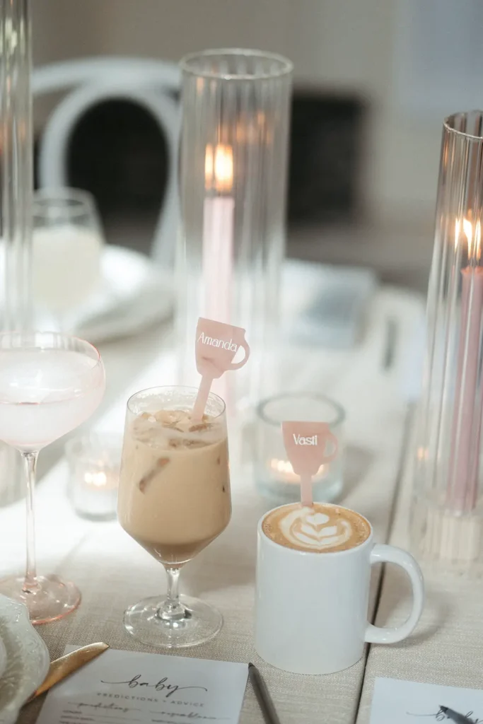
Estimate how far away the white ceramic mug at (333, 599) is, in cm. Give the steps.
Edge pixels: (329, 503), (329, 674)
Physical size: about 12.5 cm
Size in pixels = 674 - 503 = 171 px
Focal length: about 1720 px
Distance = focal length * physical size / size in pixels = 1720 * 12.5 / 171 = 125.7 cm
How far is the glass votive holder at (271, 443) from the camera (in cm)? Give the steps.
Edge pixels: (297, 392), (297, 501)
Physical size: about 9.4 cm
Size in pixels = 501 - 392 = 109 px
Distance = focal length * physical size / size in pixels = 1720 * 9.4 / 109 = 148.3 cm
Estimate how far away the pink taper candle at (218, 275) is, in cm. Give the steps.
Edge pixels: (220, 143), (214, 392)
Physical size: about 22.7 cm
Size in pixels = sqrt((220 - 214)^2 + (392 - 143)^2) = 249 px
Distance = focal length * physical size / size in pixels = 1720 * 22.7 / 249 = 156.8 cm
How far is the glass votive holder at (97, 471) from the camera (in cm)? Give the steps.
Edge pixels: (93, 432), (88, 519)
Physical size: about 7.4 cm
Size in pixels = sqrt((93 - 88)^2 + (519 - 432)^2) = 87 px
Distance = focal length * physical size / size in pixels = 1720 * 7.4 / 87 = 146.3 cm
